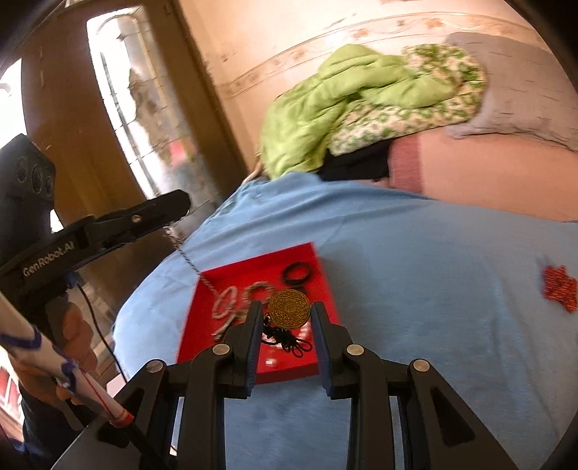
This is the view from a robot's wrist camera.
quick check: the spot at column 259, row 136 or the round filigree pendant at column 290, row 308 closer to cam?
Should be the round filigree pendant at column 290, row 308.
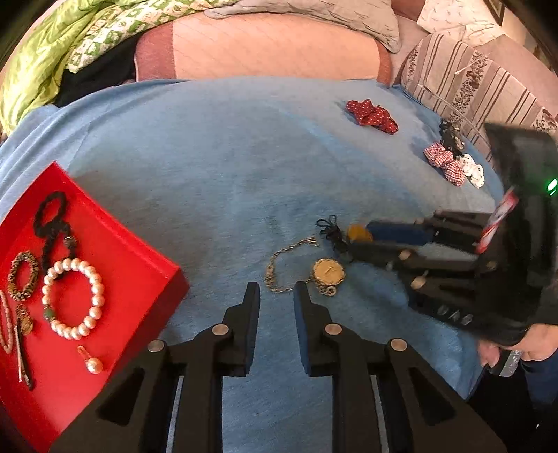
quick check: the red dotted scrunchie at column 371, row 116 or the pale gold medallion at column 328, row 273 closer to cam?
Should be the pale gold medallion.
